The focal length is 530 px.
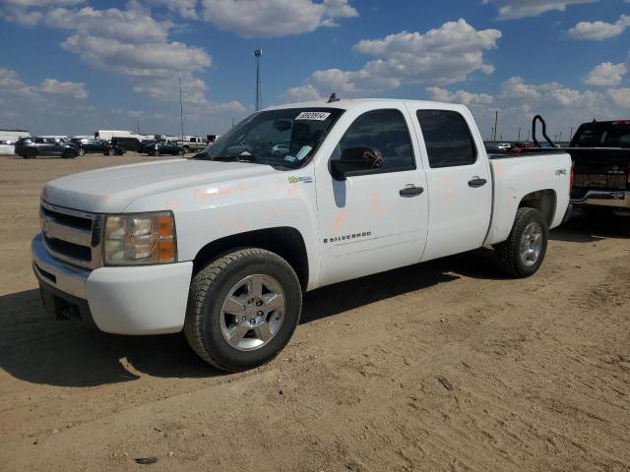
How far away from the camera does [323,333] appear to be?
14.5 feet

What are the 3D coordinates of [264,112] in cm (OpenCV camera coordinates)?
(-48, -118, 504)

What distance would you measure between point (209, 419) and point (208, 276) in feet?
2.84

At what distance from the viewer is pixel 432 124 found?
495 cm

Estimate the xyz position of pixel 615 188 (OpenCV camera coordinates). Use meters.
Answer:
(4.97, -0.79, 8.72)

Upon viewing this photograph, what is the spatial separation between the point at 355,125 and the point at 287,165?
2.41ft

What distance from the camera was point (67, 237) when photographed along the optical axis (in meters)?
3.44

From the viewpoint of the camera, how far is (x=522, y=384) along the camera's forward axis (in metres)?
3.52

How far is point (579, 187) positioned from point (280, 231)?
730 centimetres

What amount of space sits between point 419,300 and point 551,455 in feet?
8.50

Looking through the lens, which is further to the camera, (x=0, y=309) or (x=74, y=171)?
(x=74, y=171)

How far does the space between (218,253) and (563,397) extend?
243cm

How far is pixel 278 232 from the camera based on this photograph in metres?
3.81

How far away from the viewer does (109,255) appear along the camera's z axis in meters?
3.17

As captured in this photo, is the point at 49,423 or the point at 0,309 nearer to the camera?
the point at 49,423

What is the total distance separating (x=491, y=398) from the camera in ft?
10.9

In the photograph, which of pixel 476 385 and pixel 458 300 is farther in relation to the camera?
pixel 458 300

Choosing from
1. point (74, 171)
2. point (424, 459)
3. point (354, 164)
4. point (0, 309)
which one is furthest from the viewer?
point (74, 171)

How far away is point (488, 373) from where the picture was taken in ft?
12.1

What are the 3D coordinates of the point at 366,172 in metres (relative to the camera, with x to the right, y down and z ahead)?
(0.42, -0.51, 4.26)

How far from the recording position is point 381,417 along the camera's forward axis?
123 inches

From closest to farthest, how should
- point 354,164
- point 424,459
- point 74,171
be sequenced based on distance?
point 424,459 → point 354,164 → point 74,171

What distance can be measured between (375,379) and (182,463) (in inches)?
56.1
